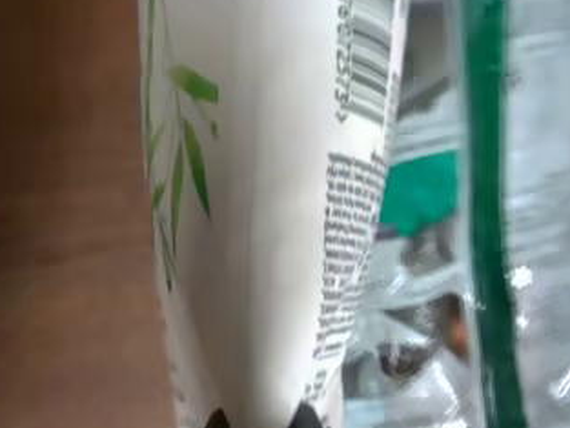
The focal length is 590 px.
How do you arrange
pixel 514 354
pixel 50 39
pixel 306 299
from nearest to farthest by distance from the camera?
pixel 306 299
pixel 50 39
pixel 514 354

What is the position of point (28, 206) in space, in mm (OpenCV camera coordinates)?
(-74, -2, 167)

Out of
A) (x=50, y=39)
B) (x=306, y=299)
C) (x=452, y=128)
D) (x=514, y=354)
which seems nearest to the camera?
(x=306, y=299)

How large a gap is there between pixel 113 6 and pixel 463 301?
15.0cm

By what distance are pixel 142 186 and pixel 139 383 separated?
6.3cm

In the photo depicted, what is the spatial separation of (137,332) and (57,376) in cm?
2.7

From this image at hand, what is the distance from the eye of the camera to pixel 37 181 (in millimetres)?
167

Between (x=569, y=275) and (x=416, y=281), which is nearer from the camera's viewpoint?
(x=416, y=281)

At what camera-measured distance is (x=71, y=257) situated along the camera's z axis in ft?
0.571

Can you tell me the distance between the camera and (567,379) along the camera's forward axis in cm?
24.4

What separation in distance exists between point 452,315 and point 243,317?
146 mm

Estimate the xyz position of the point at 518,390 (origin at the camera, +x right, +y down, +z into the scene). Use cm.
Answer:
(9.1, 6.9, 23.1)

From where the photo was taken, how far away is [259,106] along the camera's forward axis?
0.084 m

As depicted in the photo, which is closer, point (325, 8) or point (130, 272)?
point (325, 8)

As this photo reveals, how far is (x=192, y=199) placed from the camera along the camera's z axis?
0.086 metres

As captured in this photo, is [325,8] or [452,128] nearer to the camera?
[325,8]

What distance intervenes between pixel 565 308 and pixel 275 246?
19.7cm

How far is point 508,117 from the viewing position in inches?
8.28

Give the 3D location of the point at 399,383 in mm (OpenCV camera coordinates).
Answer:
(40, 59, 206)

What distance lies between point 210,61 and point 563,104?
0.582 feet

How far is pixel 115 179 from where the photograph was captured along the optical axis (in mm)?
176

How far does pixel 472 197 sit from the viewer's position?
0.207m

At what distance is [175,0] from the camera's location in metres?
0.089
